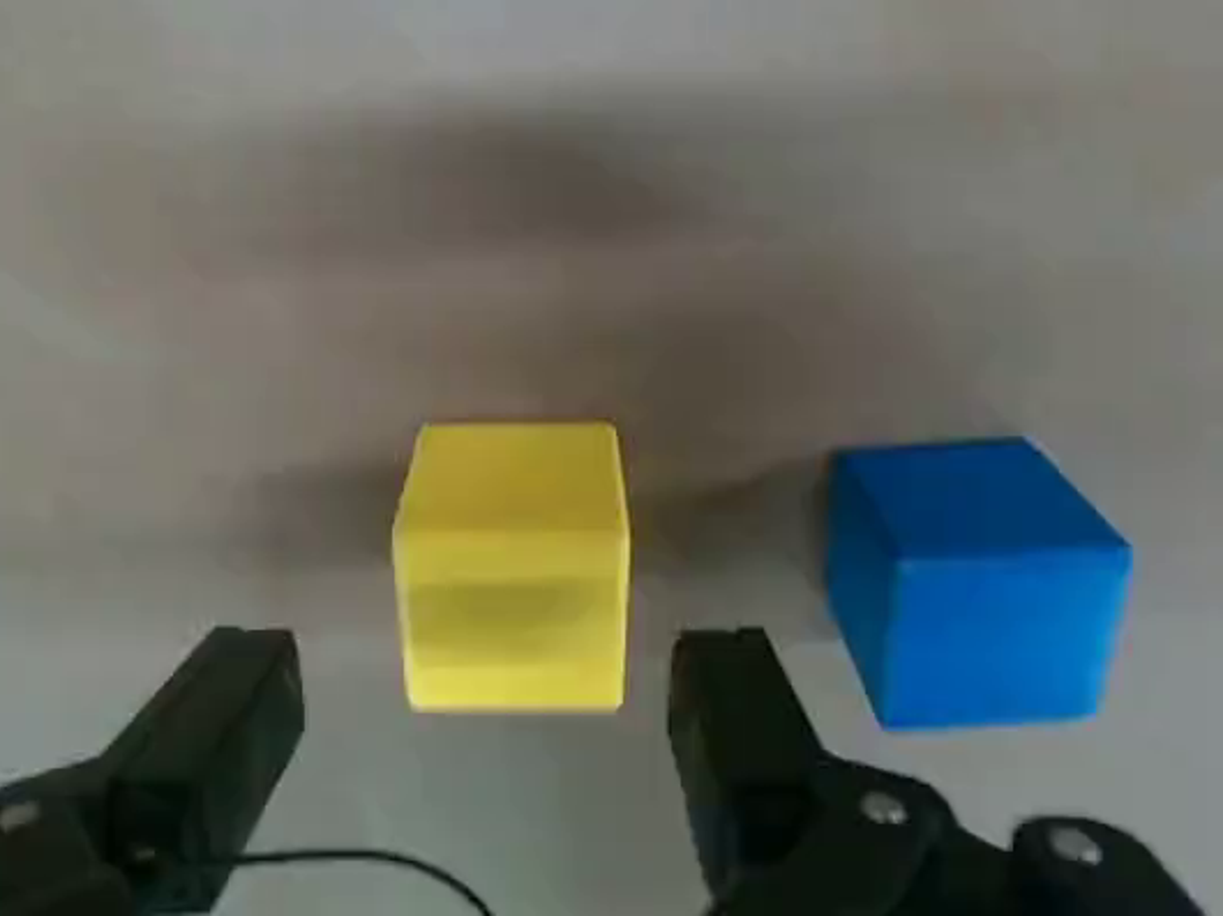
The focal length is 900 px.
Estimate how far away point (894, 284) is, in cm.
20.9
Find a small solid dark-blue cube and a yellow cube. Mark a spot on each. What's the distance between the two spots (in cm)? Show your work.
Small solid dark-blue cube: at (974, 571), depth ~ 18.3 cm
Yellow cube: at (513, 522), depth ~ 18.3 cm
Gap across the image ~ 9.6 cm
Depth gap = 18.3 - 18.3 = 0.0 cm
Total distance = sqrt(gap across the image**2 + depth gap**2) = sqrt(9.6**2 + 0.0**2) = 9.6 cm
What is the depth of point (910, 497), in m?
0.205
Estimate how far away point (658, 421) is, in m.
0.224
